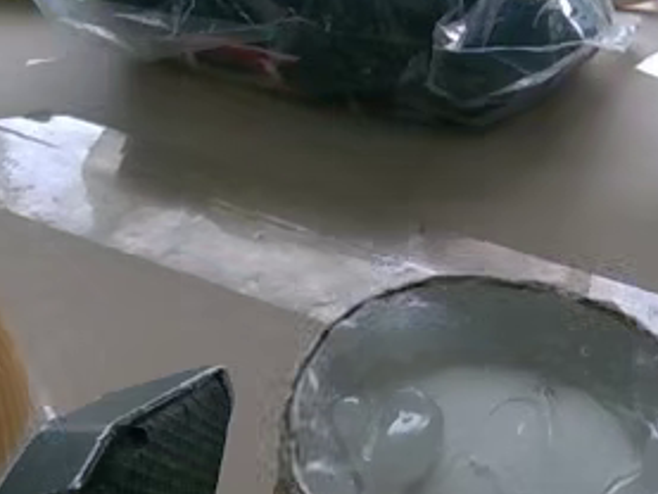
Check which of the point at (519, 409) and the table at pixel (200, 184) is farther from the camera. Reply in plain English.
The table at pixel (200, 184), it's more distant.
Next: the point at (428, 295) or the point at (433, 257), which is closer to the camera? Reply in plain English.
the point at (428, 295)
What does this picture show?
It shows a close view of a brownish surface with a round open container, a dark plastic-wrapped item and a dark ridged piece at the lower left.
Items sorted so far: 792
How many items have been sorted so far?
792 items
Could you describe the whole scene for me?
A round, open container with a pale, shiny, bubbly-looking inside sits at the lower right on a grayish-brown surface. A dark item wrapped in clear plastic lies at the top, and a whitish, glossy strip runs across the surface between them. At the lower left is a dark, angular piece with a ridged face, with a bit of something orange-tan at the very edge.
